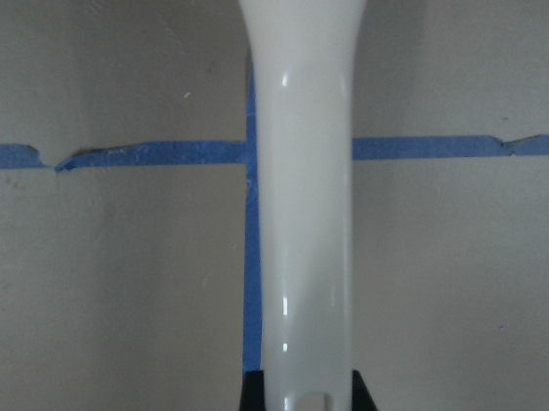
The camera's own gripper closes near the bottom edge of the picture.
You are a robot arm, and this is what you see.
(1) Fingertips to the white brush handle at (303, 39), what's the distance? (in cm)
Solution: 11.7 centimetres.
